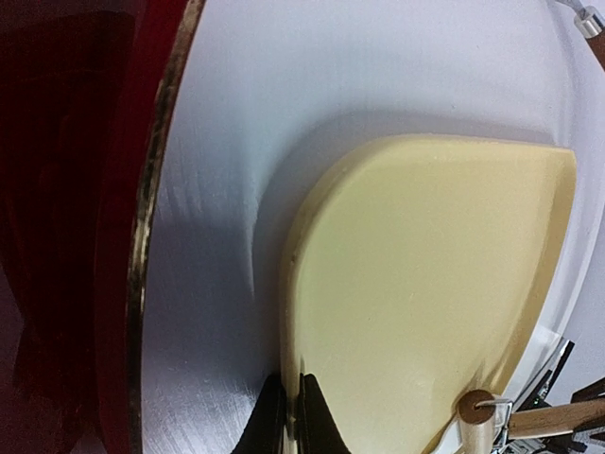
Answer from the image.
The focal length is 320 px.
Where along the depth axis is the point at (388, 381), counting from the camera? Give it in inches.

4.8 in

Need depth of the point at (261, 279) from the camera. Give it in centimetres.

8.0 cm

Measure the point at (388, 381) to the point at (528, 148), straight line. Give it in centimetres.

13.4 cm

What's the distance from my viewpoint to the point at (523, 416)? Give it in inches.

7.2 in

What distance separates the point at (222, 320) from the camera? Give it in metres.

0.078 m

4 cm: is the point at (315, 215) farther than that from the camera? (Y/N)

Y

